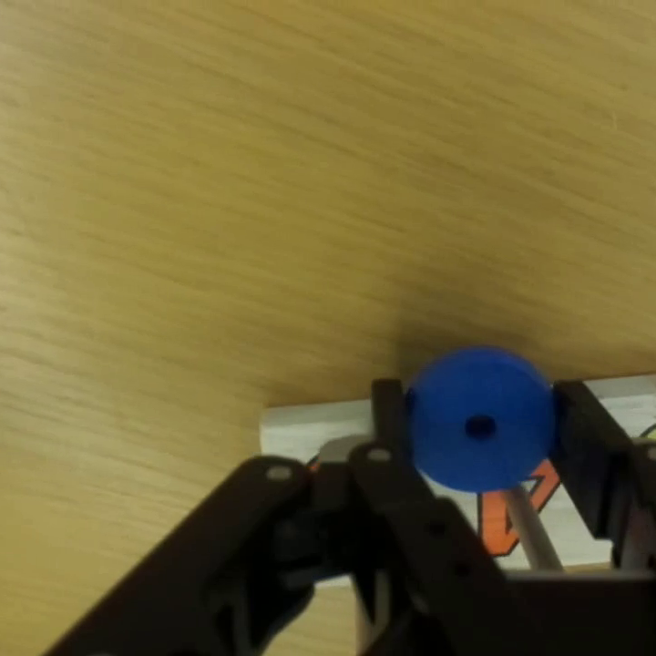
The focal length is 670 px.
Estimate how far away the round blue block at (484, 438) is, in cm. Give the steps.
Actual size ~ 3.6 cm
Edge pixels: (473, 347), (491, 491)
Size in pixels = sqrt((491 - 473)**2 + (491 - 347)**2) = 145 px
Depth = focal length * actual size / size in pixels = 670 * 3.6 / 145 = 16.6 cm
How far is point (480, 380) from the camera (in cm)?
15.7
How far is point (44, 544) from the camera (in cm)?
19.9
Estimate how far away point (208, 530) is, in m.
0.102
